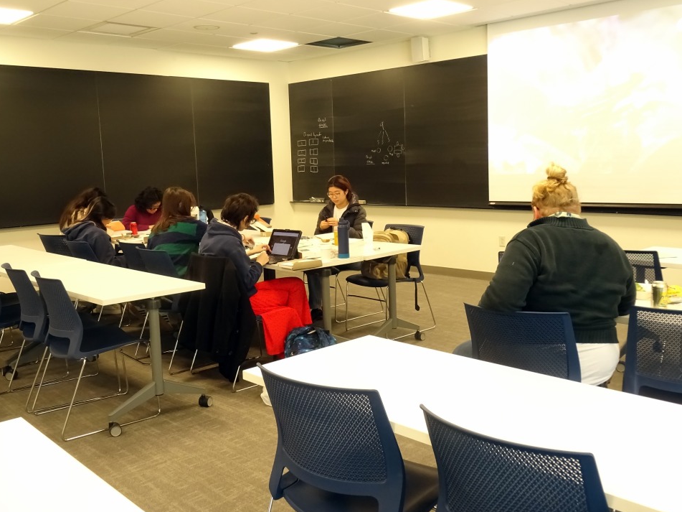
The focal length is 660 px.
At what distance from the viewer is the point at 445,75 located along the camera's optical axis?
754cm

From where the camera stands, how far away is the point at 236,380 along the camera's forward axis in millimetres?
4316

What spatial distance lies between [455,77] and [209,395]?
487 cm

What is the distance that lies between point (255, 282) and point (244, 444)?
3.78 ft

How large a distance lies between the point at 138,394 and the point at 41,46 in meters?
4.98

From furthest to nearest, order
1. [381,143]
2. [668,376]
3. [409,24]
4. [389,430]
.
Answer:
[381,143], [409,24], [668,376], [389,430]

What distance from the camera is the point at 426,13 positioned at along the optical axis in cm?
649

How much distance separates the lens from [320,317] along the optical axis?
233 inches

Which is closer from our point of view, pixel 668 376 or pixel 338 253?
pixel 668 376

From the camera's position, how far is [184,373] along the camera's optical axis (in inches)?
181

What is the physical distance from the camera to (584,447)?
4.93 feet

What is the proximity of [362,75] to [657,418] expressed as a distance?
288 inches

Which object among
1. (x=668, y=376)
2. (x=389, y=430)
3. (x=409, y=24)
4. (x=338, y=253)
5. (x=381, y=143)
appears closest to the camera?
(x=389, y=430)

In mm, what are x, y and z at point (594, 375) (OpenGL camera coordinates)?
(1027, -486, -2660)

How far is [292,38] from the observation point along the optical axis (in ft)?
24.9

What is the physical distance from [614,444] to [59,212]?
22.9 ft

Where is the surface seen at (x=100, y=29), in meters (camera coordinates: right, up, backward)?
(-2.46, 2.32, -6.72)

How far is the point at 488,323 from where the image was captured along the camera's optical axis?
2.54 metres

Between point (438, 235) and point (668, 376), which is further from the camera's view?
point (438, 235)

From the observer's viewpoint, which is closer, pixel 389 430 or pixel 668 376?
pixel 389 430

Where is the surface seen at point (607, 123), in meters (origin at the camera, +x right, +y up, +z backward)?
(2.54, 1.27, -6.26)

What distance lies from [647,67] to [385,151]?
329 cm

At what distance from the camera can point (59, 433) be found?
364cm
